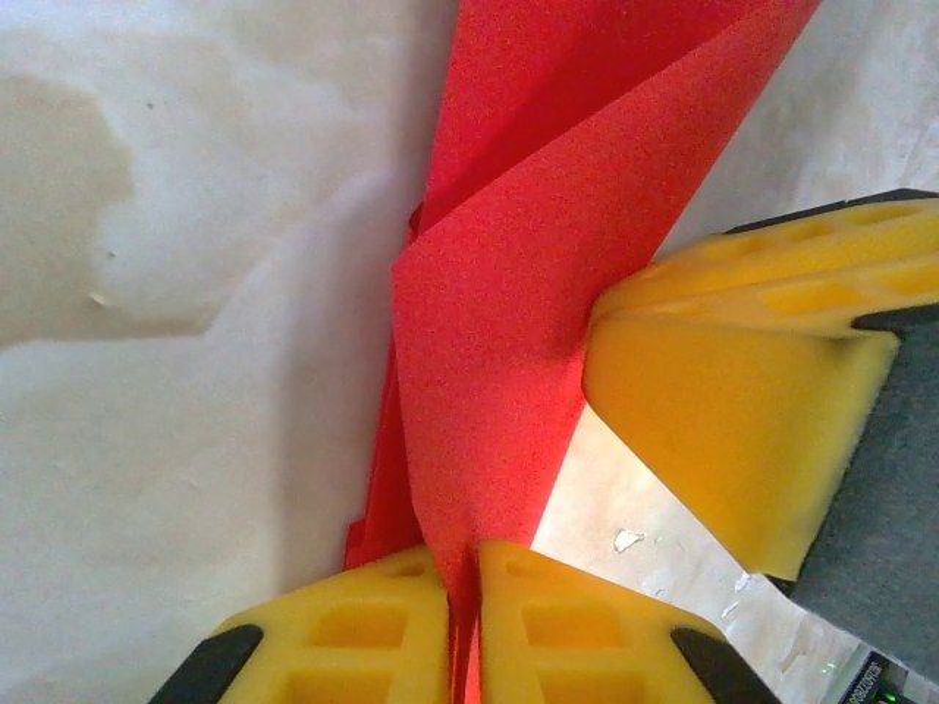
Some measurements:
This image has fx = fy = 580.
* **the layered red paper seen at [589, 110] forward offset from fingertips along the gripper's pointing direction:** 3 centimeters
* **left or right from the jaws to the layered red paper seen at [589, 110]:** right
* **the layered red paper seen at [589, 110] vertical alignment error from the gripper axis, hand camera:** 7 centimeters up
